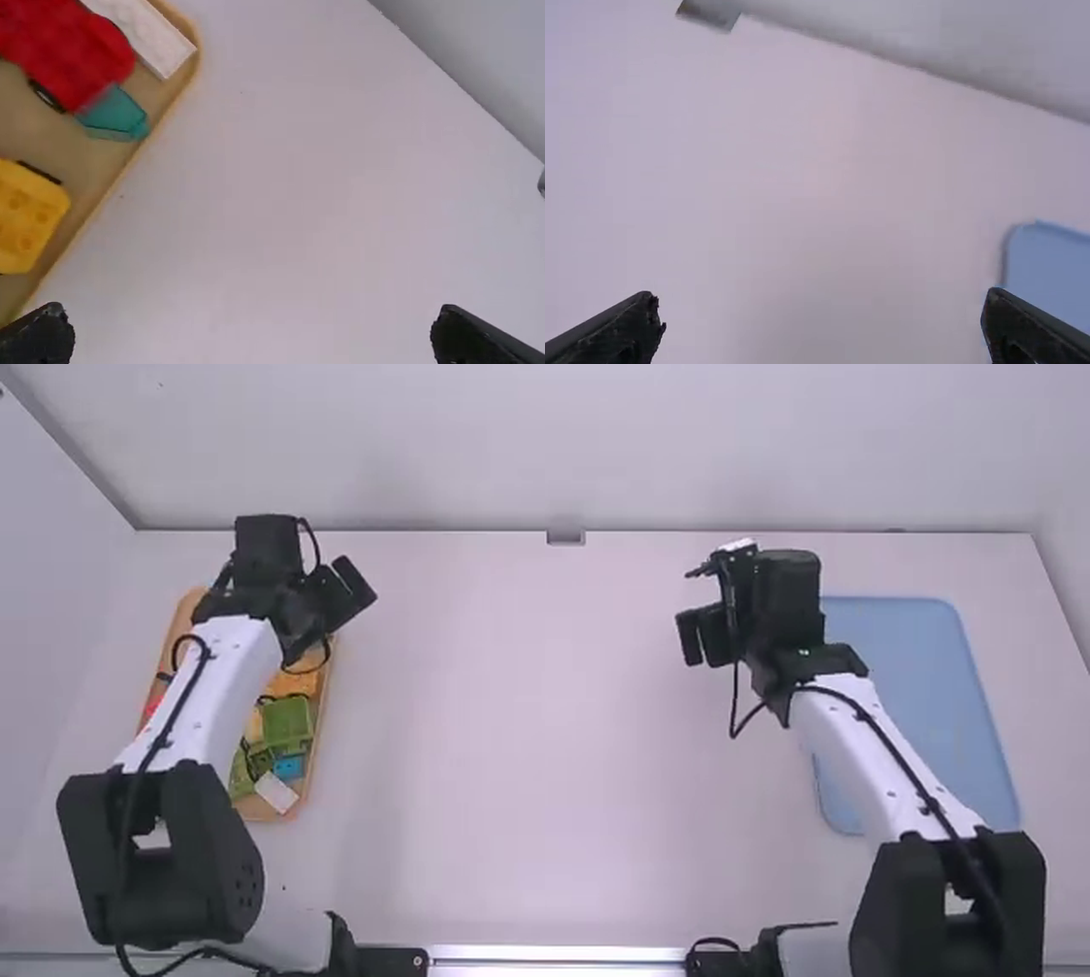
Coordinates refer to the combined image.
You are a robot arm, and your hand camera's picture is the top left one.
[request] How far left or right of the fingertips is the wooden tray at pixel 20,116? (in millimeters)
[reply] 144mm left
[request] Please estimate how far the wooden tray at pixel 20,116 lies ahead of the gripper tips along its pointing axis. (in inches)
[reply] about 6.4in
